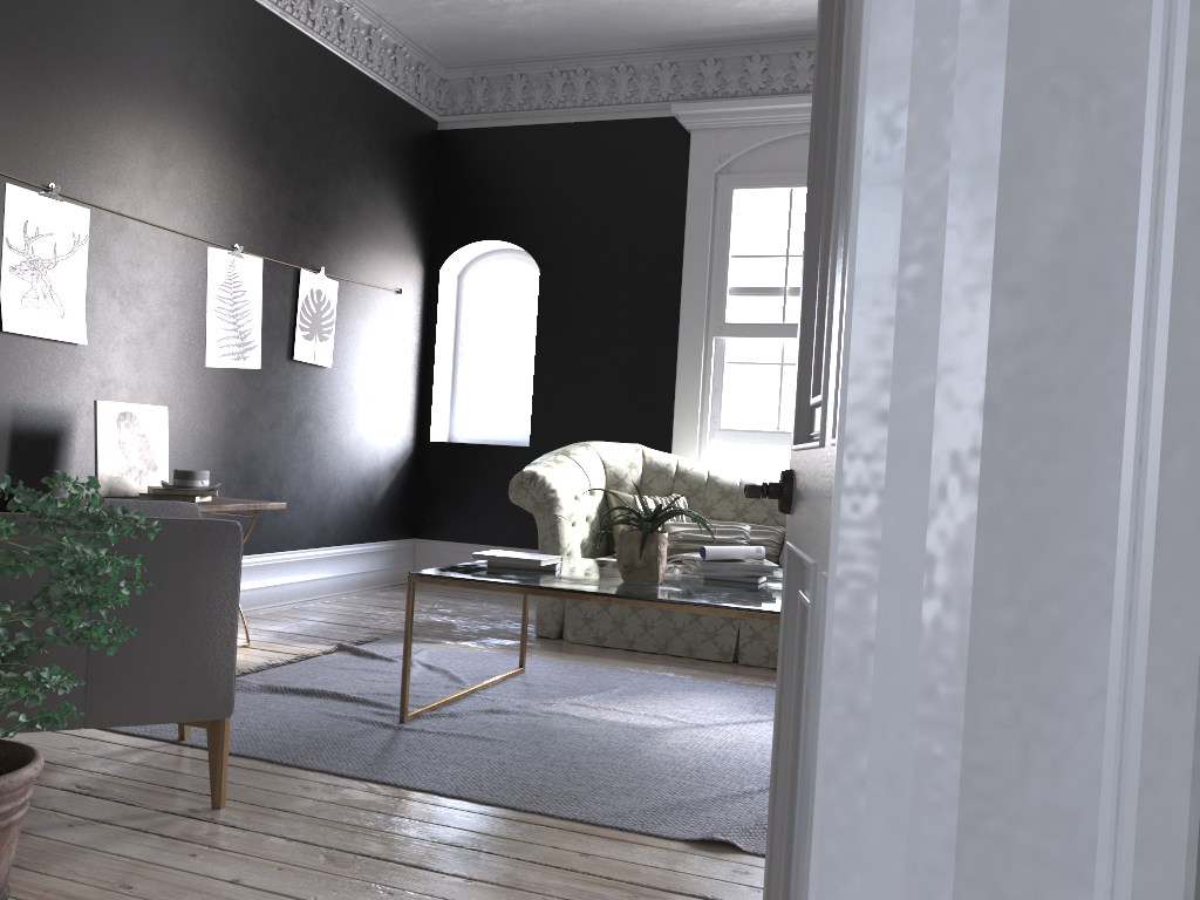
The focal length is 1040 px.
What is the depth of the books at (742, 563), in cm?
423.5
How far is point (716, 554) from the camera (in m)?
4.199
